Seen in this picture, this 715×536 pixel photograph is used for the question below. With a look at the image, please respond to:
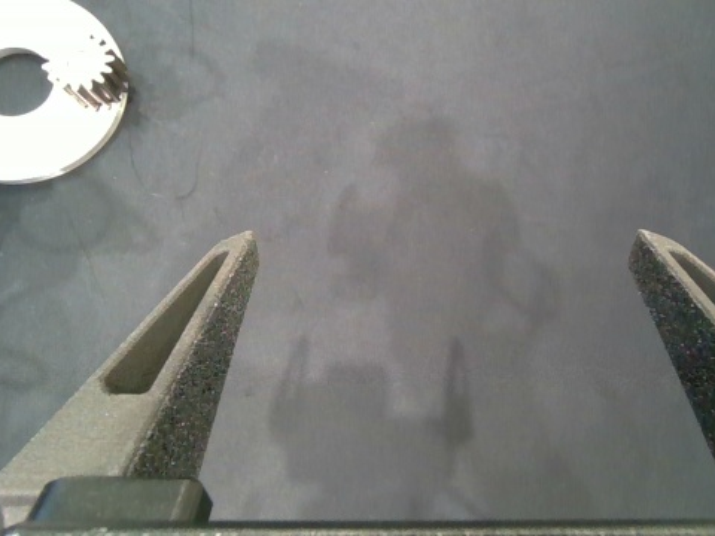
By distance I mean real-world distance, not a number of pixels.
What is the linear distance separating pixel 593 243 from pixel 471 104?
0.139m

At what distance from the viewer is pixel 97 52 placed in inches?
12.67

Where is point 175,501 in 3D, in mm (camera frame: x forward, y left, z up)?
(65, 24, -30)

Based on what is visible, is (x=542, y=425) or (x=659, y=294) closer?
(x=659, y=294)

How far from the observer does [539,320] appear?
13.20 inches

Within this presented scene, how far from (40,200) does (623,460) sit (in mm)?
435

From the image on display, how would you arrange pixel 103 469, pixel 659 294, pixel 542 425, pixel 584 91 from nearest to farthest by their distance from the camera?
1. pixel 103 469
2. pixel 659 294
3. pixel 542 425
4. pixel 584 91

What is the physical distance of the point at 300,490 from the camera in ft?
1.028

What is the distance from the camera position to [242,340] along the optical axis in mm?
328

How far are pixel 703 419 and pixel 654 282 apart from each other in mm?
33

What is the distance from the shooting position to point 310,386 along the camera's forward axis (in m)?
0.324

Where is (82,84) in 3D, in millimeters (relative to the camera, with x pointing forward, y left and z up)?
(317, 171, 115)

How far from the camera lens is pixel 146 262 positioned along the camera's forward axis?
334 millimetres

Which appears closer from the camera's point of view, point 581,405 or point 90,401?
point 90,401

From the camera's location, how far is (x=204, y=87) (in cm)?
35.6

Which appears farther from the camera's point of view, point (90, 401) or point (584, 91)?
point (584, 91)

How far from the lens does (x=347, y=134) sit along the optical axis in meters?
0.354

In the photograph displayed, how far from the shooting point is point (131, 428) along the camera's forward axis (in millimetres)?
75

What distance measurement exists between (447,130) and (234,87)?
158 millimetres

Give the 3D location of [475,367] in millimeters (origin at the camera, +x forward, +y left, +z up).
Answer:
(329, -82, -69)

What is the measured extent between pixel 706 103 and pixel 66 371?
1.679 ft

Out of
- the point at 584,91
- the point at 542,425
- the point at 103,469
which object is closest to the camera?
the point at 103,469

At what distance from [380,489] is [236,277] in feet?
0.820
